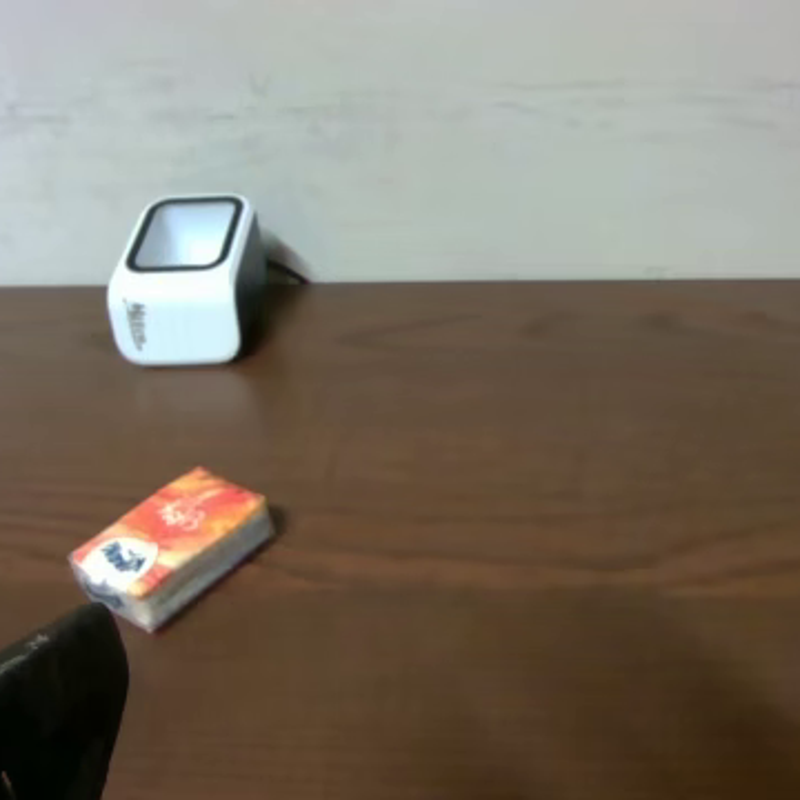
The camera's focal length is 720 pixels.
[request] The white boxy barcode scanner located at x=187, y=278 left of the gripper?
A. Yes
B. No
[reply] A. Yes
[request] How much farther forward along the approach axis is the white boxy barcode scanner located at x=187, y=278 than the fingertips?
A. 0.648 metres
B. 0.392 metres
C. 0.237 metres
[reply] B. 0.392 metres
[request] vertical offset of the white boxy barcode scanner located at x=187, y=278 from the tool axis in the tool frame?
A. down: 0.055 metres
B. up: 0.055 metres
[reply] A. down: 0.055 metres
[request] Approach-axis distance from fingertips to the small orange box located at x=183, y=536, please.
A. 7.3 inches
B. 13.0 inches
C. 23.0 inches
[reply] A. 7.3 inches
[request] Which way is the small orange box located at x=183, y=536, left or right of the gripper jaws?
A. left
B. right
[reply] A. left
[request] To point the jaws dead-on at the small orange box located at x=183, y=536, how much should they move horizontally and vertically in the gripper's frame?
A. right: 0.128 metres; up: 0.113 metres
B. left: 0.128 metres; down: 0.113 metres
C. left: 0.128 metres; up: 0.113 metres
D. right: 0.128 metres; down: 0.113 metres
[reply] B. left: 0.128 metres; down: 0.113 metres
